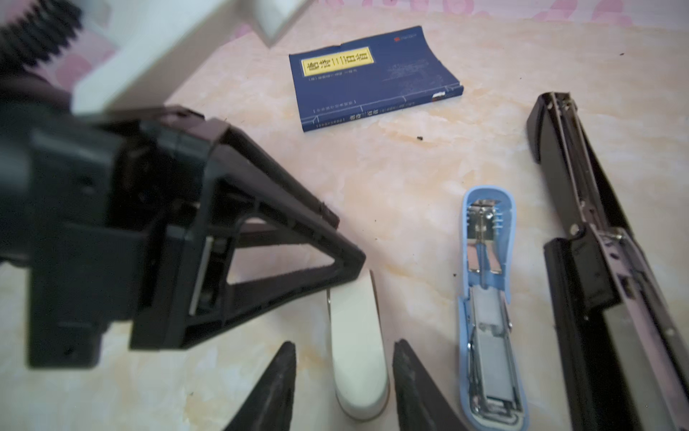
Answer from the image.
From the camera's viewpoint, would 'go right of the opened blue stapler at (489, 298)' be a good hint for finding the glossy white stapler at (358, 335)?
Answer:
no
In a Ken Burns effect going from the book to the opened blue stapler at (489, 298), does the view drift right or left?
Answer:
right
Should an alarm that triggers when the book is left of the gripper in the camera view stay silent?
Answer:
yes
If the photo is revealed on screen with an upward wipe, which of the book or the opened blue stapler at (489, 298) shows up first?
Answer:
the opened blue stapler
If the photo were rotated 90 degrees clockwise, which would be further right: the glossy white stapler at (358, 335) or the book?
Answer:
the book
